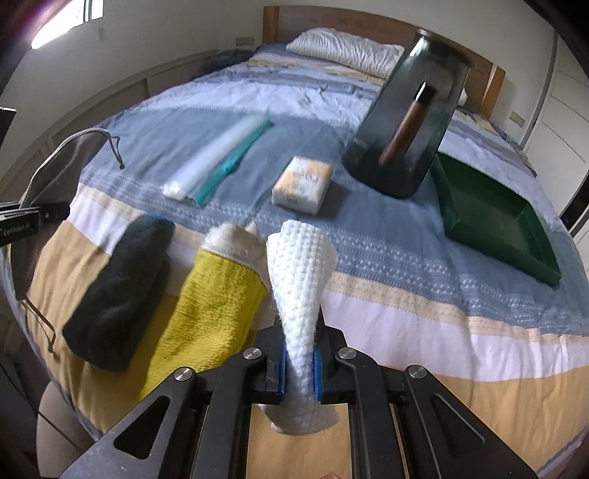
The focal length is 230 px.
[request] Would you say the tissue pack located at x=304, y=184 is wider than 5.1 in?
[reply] no
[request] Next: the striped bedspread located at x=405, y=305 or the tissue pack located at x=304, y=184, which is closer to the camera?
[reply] The nearer one is the striped bedspread.
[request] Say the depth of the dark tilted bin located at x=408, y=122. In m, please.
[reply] I'd estimate 0.186 m.
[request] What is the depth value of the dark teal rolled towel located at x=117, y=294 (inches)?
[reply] The dark teal rolled towel located at x=117, y=294 sits about 5.7 in away.
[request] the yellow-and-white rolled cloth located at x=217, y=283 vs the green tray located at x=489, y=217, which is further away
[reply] The green tray lies farther out.
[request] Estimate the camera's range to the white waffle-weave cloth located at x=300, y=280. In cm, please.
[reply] The camera is 10.3 cm from the white waffle-weave cloth located at x=300, y=280.
